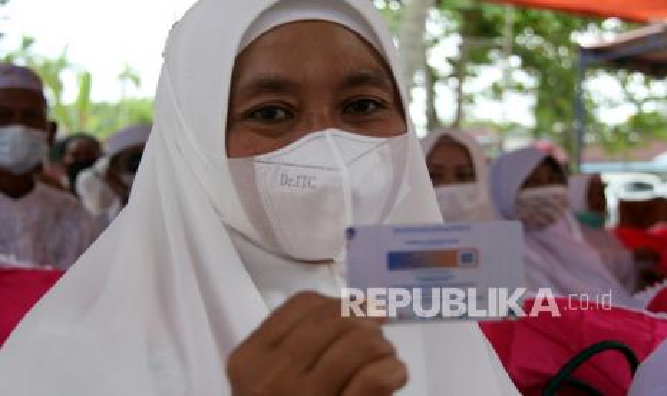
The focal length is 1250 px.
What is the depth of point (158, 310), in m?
1.150
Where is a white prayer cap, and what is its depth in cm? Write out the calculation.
Position in the image: (128, 138)
Edge pixels: (106, 149), (152, 126)
Apparent span = √((152 - 106)² + (149 - 126)²) = 51 px
True span ≈ 13.9 cm
Distance from the camera = focal length × true span / apparent span = 1250 × 13.9 / 51 = 340.7 cm
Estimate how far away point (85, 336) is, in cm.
111.8
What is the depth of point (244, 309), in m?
1.139
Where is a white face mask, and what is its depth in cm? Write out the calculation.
Position in the image: (320, 190)
Edge pixels: (247, 213), (403, 162)
Apparent span = √((403 - 247)² + (213 - 162)²) = 164 px
True span ≈ 15.0 cm
Distance from the camera = focal length × true span / apparent span = 1250 × 15.0 / 164 = 114.3 cm
